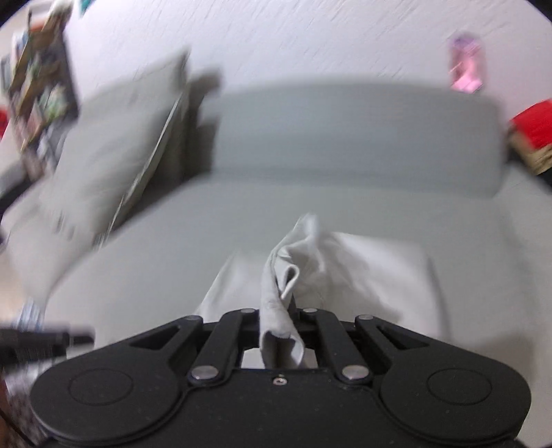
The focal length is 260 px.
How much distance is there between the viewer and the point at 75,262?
0.437m

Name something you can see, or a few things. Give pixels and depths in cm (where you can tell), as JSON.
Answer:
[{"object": "grey sofa seat", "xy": [145, 262], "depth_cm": 36.8}, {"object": "white garment", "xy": [373, 272]}]

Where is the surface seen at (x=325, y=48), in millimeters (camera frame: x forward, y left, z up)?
(532, -112, 506)

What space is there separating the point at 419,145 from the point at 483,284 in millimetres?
332

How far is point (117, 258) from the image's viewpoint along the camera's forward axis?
1.267ft

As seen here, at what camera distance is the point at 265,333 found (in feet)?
0.300

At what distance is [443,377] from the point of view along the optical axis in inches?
1.91

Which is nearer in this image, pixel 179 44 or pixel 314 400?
pixel 314 400

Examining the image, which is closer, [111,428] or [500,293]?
[111,428]

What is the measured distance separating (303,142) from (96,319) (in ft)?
1.766

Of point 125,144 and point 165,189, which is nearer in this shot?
point 125,144

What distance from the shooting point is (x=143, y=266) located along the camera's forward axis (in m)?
0.358

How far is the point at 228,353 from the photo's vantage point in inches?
2.60

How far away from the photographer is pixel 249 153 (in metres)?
0.632

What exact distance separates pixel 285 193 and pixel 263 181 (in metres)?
0.095

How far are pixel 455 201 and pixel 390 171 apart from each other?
0.155m

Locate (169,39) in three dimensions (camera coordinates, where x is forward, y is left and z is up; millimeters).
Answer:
(651, 415, 733)

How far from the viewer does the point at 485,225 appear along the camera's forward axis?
1.095 ft
